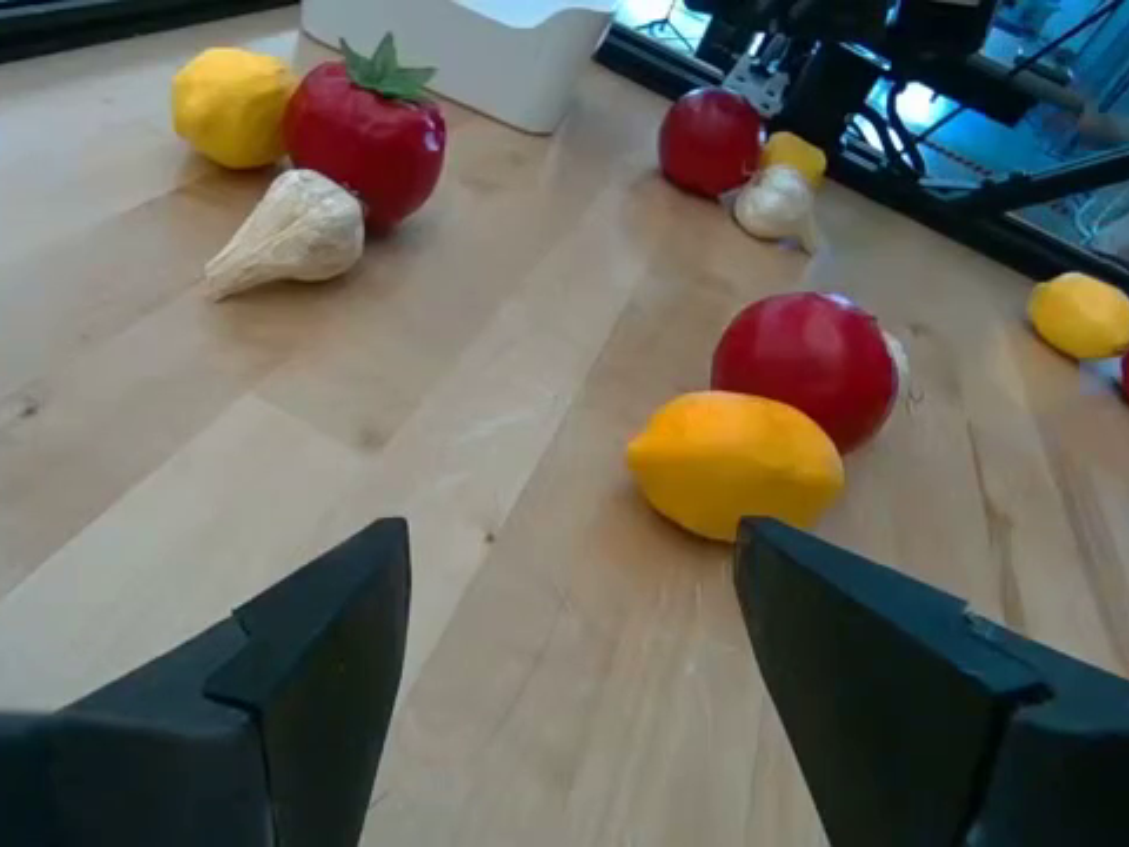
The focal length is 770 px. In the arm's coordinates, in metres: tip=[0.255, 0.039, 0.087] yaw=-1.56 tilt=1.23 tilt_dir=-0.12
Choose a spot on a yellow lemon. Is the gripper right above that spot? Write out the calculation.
Yellow lemon: pixel (735, 457)
Going straight down, the gripper lands at: (403, 831)
Error right in the picture ≈ 0.086 m
Error up in the picture ≈ 0.106 m
Picture right, in the arm's axes = (cos(yaw), sin(yaw)) = (cos(-1.56), sin(-1.56)) = (0.011, -1.000)
Picture up, in the arm's axes = (-sin(yaw), cos(yaw)) = (1.000, 0.011)
Move = error right × picture right + error up × picture up = 0.086 × (0.011, -1.000) + 0.106 × (1.000, 0.011) = (0.107, -0.085) m
New position = tip + move = (0.255, 0.039) + (0.107, -0.085) = (0.362, -0.046) m
Distance to move = √(0.107² + (-0.085)²) = 0.137 m
Lined up (within 0.02 m)? 0.137 ≥ 0.02, so no
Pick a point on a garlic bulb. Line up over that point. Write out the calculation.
Garlic bulb: pixel (299, 238)
Going straight down, the gripper lands at: (403, 831)
Error right in the picture ≈ -0.065 m
Error up in the picture ≈ 0.184 m
Picture right, in the arm's axes = (cos(yaw), sin(yaw)) = (cos(-1.56), sin(-1.56)) = (0.011, -1.000)
Picture up, in the arm's axes = (-sin(yaw), cos(yaw)) = (1.000, 0.011)
Move = error right × picture right + error up × picture up = -0.065 × (0.011, -1.000) + 0.184 × (1.000, 0.011) = (0.183, 0.067) m
New position = tip + move = (0.255, 0.039) + (0.183, 0.067) = (0.438, 0.106) m
Distance to move = √(0.183² + 0.067²) = 0.195 m
Lined up before the move (within 0.02 m)? 0.195 ≥ 0.02, so no
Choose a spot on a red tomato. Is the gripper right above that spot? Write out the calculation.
Red tomato: pixel (713, 125)
Going straight down, the gripper lands at: (403, 831)
Error right in the picture ≈ 0.145 m
Error up in the picture ≈ 0.421 m
Picture right, in the arm's axes = (cos(yaw), sin(yaw)) = (cos(-1.56), sin(-1.56)) = (0.011, -1.000)
Picture up, in the arm's axes = (-sin(yaw), cos(yaw)) = (1.000, 0.011)
Move = error right × picture right + error up × picture up = 0.145 × (0.011, -1.000) + 0.421 × (1.000, 0.011) = (0.423, -0.140) m
New position = tip + move = (0.255, 0.039) + (0.423, -0.140) = (0.678, -0.101) m
Distance to move = √(0.423² + (-0.140)²) = 0.446 m
Lined up (within 0.02 m)? 0.446 ≥ 0.02, so no
